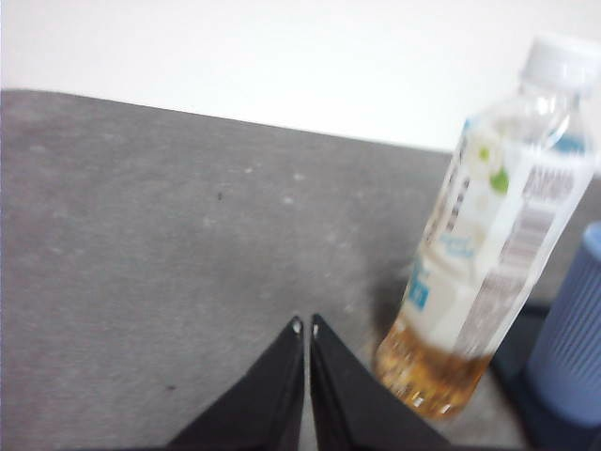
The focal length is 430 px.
1. Estimate the distance from the camera to point column 363, row 281.
37.7 centimetres
2. Point column 279, row 124 — depth?
69.4 centimetres
3. Find the distance between point column 363, row 281 and point column 578, row 19.
56.7 centimetres
4. is point column 487, row 33 nearer to camera compared to point column 114, row 164
Write 1 for yes and 0 for no.
0
